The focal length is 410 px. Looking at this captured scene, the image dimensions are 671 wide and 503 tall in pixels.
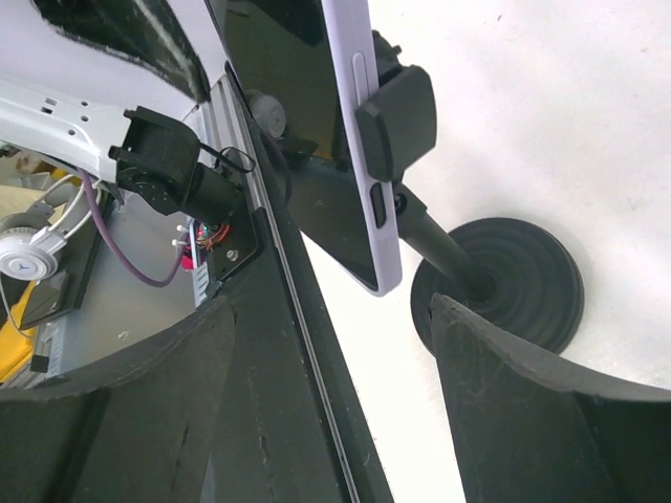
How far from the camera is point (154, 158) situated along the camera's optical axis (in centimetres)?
39.8

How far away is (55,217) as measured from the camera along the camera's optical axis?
2.599 feet

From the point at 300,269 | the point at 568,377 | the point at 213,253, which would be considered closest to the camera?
the point at 568,377

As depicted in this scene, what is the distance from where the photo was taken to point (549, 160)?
0.293 metres

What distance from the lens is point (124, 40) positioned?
0.144 meters

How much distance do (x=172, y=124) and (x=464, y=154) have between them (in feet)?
0.951

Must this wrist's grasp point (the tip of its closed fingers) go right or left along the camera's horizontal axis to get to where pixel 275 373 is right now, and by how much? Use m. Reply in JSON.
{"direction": "left", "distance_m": 0.054}

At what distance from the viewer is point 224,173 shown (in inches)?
21.02

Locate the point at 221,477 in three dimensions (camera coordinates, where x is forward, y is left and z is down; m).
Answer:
(0.358, 0.102, 0.195)

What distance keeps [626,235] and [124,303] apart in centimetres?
61.2

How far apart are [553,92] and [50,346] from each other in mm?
824

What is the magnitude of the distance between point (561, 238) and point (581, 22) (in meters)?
0.186

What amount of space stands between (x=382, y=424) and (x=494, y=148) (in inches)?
9.04

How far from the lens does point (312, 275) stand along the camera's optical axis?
1.294 ft

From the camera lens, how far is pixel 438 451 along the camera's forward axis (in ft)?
0.865

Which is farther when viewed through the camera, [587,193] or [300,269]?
[300,269]

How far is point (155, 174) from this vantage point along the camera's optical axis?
402mm

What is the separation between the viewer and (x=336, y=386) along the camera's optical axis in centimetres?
33.0

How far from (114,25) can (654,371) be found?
29.3 cm

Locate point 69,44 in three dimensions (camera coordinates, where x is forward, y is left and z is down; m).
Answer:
(0.606, 0.400, -0.318)

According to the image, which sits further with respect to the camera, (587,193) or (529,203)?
(529,203)

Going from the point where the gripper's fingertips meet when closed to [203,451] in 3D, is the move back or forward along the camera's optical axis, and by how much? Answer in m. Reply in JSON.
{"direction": "back", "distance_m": 0.035}

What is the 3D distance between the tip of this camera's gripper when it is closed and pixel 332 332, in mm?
209

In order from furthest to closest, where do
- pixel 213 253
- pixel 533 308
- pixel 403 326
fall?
pixel 213 253
pixel 403 326
pixel 533 308

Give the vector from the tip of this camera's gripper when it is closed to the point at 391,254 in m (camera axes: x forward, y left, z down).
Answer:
(0.004, -0.022, -0.019)

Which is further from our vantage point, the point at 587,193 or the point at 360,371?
the point at 360,371

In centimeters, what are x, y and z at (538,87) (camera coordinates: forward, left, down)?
(32.1, -16.0, -13.4)
